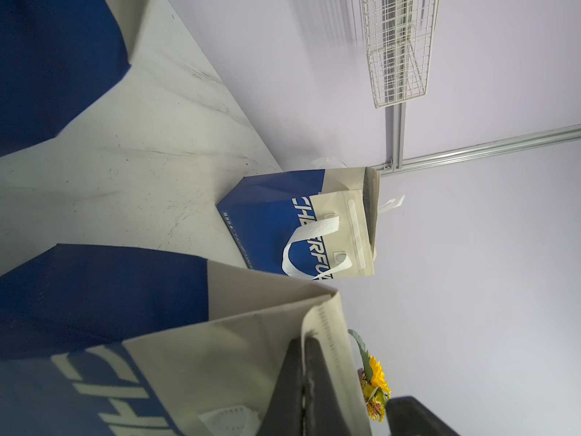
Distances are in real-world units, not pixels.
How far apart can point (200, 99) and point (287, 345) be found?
48.9cm

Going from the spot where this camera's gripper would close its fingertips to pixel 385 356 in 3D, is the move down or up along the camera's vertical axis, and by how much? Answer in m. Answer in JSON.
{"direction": "down", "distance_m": 0.318}

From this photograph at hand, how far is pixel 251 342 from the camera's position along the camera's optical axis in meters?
0.096

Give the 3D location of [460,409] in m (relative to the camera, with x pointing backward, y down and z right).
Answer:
(-0.585, 0.445, 0.423)

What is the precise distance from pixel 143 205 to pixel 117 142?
7.5 centimetres

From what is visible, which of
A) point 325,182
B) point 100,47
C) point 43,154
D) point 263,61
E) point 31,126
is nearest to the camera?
point 100,47

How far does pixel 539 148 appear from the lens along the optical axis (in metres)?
0.708

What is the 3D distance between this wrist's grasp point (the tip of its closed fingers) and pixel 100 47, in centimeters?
15.7

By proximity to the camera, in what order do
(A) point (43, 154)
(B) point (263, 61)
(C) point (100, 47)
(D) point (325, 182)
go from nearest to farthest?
(C) point (100, 47) → (A) point (43, 154) → (D) point (325, 182) → (B) point (263, 61)

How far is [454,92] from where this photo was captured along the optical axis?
59.0 centimetres

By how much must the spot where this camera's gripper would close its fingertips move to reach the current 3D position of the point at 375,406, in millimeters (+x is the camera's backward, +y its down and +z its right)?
(-407, 318, 172)

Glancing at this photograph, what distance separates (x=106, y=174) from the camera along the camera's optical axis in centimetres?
29.3

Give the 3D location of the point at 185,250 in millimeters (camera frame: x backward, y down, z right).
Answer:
(-392, 46, -161)

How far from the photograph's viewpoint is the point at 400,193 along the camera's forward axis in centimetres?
82.1

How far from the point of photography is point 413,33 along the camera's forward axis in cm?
47.3

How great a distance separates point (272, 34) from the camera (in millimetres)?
490

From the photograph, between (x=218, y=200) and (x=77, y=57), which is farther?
(x=218, y=200)

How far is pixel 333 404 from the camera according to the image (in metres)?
0.064

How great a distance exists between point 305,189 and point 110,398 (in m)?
0.348

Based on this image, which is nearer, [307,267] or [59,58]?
[59,58]

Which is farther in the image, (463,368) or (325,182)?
(463,368)

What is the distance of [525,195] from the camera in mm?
681

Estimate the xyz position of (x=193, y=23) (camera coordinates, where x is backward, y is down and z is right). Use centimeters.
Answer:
(-47.4, -34.6, -18.1)

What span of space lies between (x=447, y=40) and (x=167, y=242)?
2.114 ft

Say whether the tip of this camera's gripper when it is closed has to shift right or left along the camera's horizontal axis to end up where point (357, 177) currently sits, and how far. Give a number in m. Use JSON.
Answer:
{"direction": "right", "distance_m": 0.111}

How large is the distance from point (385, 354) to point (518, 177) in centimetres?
64.5

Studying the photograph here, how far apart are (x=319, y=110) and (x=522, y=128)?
2.014 feet
